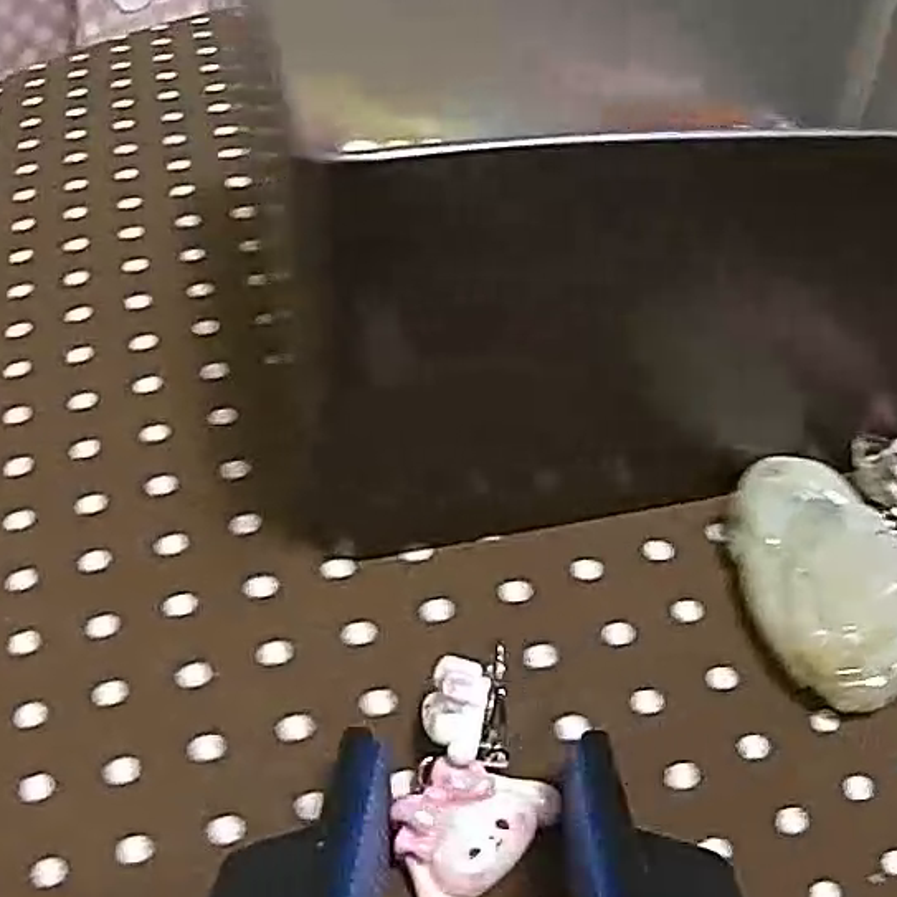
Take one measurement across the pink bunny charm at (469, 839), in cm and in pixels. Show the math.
Physical size ≈ 1.6 cm
Endpoints: (410, 793), (509, 871)
Size in the image = √((509 - 410)² + (871 - 793)²) = 126 px
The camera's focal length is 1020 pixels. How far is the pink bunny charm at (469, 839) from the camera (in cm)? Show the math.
Distance from the camera = focal length × physical size / size in the image = 1020 × 1.6 / 126 = 13.0 cm
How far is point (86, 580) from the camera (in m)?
0.145
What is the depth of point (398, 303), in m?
0.117
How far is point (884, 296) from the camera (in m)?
0.138
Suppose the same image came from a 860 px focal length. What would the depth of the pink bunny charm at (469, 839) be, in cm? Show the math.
Distance from the camera = focal length × physical size / size in the image = 860 × 1.6 / 126 = 10.9 cm
